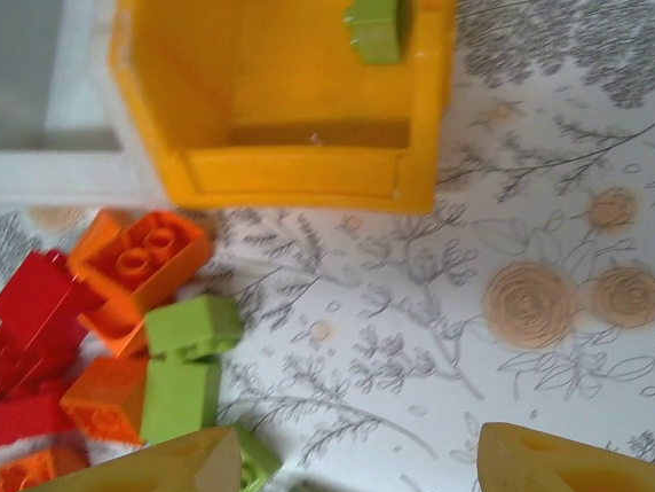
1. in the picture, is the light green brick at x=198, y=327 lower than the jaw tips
no
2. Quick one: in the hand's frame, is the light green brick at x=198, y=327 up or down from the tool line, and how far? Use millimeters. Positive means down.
31
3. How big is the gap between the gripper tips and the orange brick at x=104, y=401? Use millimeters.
158
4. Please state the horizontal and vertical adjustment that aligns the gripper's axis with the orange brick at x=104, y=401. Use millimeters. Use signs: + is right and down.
[-113, 65]
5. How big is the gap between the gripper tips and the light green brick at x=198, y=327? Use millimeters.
123
